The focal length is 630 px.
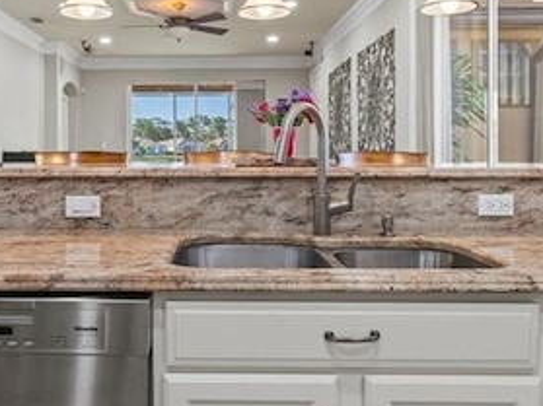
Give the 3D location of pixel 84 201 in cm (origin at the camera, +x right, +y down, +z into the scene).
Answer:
(-60, -1, 198)

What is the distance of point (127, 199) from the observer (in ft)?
6.54

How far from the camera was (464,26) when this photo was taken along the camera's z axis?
4358 mm

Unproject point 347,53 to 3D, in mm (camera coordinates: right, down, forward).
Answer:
(862, -1756, 7373)

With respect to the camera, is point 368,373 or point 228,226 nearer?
point 368,373

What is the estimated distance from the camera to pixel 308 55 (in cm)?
994

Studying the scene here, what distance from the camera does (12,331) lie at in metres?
1.32

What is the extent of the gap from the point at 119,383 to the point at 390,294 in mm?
604

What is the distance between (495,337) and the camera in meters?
1.41

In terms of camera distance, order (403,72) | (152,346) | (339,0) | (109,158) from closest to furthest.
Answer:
(152,346) < (109,158) < (403,72) < (339,0)

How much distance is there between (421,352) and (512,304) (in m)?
0.22

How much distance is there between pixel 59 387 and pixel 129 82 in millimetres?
9332

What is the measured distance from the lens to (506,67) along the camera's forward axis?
377 cm

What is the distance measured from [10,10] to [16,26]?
639 millimetres

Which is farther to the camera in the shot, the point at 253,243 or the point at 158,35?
the point at 158,35

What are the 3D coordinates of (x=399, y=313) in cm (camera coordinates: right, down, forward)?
(26, 23, 139)

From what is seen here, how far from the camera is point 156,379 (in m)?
1.37

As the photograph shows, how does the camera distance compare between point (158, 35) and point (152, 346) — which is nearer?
point (152, 346)

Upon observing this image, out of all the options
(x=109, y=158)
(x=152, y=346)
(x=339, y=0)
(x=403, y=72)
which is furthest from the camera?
(x=339, y=0)

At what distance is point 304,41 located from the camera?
29.0ft

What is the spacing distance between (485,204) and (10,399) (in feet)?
4.88

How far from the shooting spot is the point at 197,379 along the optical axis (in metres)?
1.36

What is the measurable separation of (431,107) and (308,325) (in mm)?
3681
